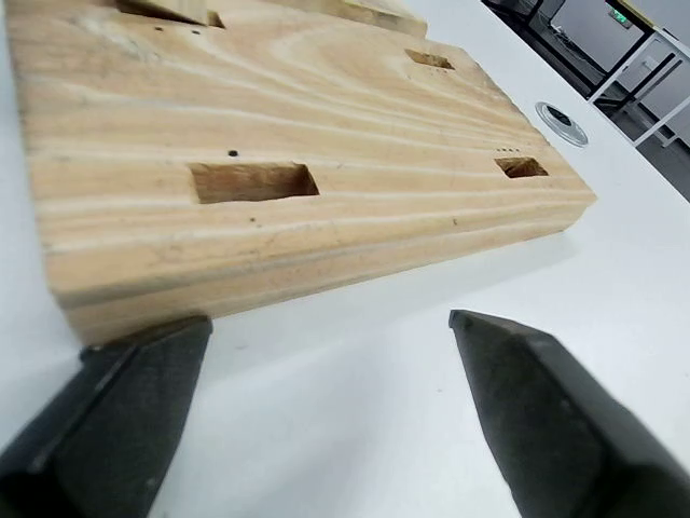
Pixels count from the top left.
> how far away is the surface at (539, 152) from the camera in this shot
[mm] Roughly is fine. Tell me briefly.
Roughly 190 millimeters from the viewpoint.
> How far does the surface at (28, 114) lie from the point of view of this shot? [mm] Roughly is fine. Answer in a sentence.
The surface at (28, 114) sits about 80 millimeters away.
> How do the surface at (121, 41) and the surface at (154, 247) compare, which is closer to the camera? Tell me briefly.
The surface at (154, 247), by the look of it.
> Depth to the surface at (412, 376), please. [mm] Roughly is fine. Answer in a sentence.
I'd estimate 119 millimeters.
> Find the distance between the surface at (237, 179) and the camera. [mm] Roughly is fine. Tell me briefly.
100 millimeters.
